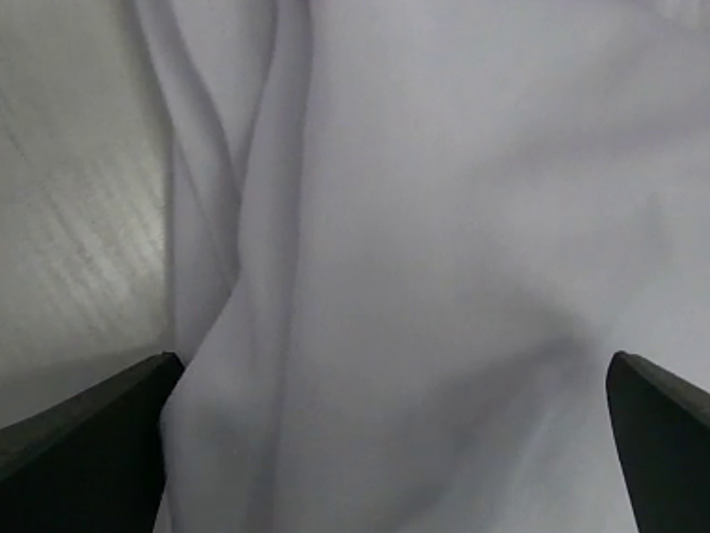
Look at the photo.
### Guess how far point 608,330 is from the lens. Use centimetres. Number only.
15.9

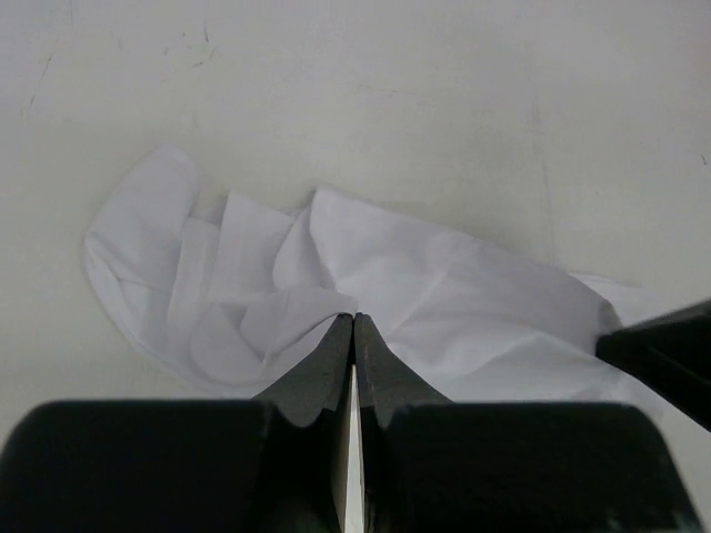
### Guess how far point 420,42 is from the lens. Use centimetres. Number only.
43.5

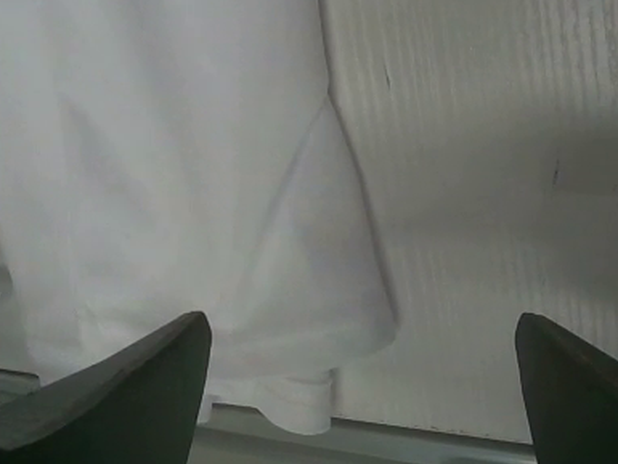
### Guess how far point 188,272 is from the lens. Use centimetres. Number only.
24.2

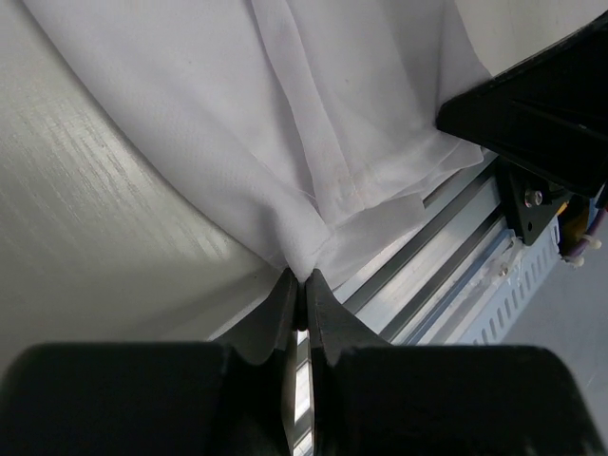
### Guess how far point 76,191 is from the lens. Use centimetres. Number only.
11.1

